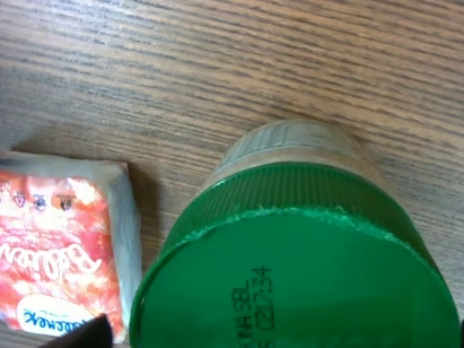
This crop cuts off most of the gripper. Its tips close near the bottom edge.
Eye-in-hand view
- Tell me how the hand must move, in its own frame, to be at the packet at (52, 205). (in inches)
- I'd say 3.1 in left, 0.7 in up and 1.6 in forward.
- What's the left-right and up-down distance between where the gripper is pointing and the green lid at (295, 314)? (in inches)
- Slide 0.1 in right and 0.9 in up.
